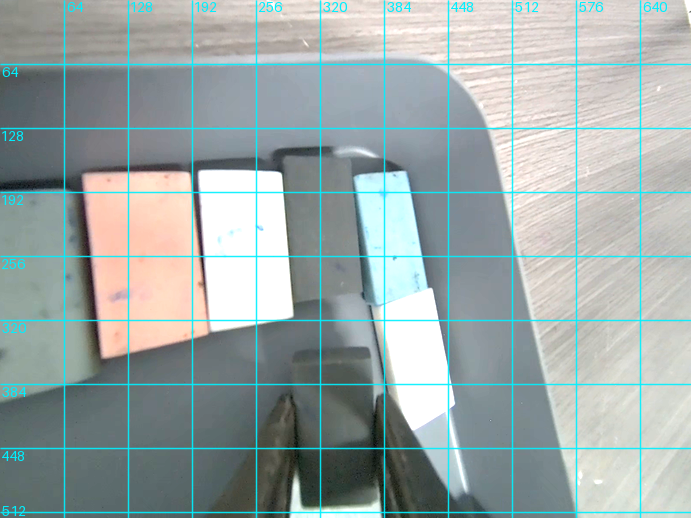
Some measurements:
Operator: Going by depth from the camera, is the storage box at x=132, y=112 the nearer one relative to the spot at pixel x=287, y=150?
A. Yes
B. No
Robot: A
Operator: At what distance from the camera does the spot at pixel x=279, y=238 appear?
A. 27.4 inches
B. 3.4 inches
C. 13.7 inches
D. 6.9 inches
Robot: B
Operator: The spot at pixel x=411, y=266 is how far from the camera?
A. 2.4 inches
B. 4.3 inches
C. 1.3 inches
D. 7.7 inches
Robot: B
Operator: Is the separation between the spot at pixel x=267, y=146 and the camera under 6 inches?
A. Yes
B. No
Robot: A
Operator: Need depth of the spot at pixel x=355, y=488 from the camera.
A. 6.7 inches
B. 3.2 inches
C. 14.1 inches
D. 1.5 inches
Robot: B
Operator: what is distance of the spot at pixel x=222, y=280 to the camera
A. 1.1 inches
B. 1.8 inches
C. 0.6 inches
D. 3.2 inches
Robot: D
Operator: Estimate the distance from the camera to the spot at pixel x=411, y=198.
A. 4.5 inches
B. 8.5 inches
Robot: A
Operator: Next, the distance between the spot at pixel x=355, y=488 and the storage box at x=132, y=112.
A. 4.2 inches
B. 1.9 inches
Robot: A
